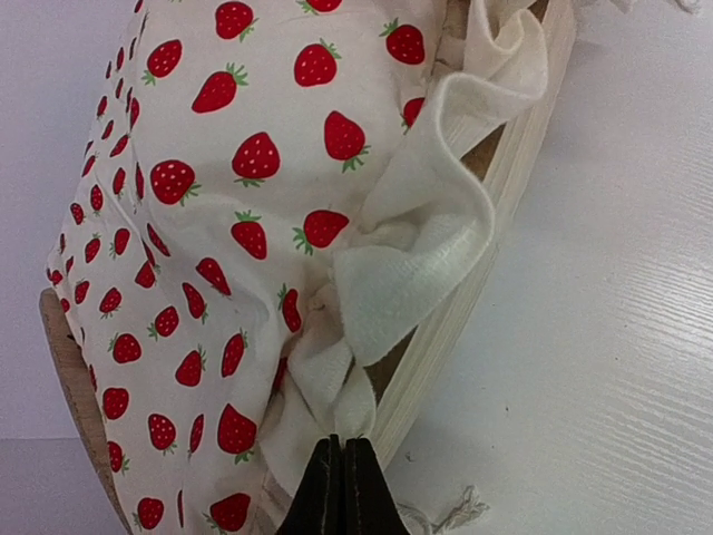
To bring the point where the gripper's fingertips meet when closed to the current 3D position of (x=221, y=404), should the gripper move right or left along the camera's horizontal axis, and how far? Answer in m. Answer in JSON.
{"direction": "left", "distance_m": 0.048}

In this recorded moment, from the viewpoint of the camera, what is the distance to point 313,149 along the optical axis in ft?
0.434

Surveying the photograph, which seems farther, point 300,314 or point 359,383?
point 300,314

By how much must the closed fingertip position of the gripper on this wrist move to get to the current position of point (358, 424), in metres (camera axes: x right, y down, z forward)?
(0.004, -0.007, 0.007)

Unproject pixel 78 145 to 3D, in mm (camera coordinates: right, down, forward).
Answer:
(-343, -148, 390)

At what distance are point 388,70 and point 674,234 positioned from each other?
7.35 inches

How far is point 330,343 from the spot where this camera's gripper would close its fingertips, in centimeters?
3.6

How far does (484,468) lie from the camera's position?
201 mm

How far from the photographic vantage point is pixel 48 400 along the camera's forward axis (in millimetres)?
424

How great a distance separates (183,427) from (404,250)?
0.128 meters

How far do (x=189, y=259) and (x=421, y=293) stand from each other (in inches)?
3.61

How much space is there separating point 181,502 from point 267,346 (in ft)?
0.301

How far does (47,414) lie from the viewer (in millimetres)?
424

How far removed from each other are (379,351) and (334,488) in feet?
0.152

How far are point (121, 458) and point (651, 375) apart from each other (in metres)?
0.288

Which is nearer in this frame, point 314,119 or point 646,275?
point 314,119

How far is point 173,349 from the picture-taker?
166 mm

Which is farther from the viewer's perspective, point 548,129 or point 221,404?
point 548,129

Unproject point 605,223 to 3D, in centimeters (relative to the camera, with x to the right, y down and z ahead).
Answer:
(15.4, -2.2, 18.9)

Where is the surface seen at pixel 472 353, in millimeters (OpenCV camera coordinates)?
(78, 57, 221)

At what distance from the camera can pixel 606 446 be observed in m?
0.164

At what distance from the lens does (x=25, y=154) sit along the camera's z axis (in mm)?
337

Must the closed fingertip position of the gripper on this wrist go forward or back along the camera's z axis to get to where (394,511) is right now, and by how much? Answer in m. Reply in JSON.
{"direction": "back", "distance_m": 0.031}

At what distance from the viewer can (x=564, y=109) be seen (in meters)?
0.212

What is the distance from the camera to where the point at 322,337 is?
0.389ft

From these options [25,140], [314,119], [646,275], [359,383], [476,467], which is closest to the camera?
[359,383]

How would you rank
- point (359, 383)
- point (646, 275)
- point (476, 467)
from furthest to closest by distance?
point (476, 467)
point (646, 275)
point (359, 383)
